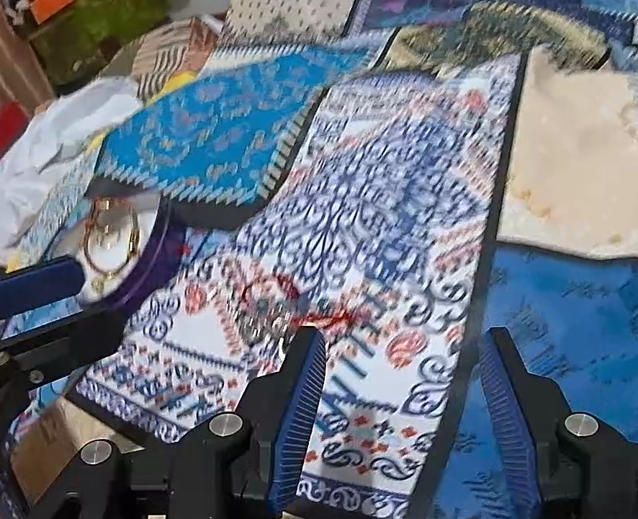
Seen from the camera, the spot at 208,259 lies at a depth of 23 centimetres.
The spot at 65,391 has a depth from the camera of 19 centimetres.
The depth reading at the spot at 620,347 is 14 centimetres.
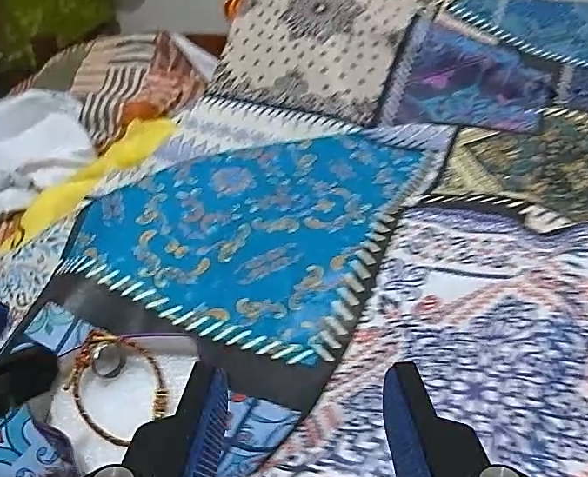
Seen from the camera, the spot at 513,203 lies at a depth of 36 centimetres.
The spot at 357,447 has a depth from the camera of 21 centimetres.
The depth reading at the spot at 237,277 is 35 centimetres.
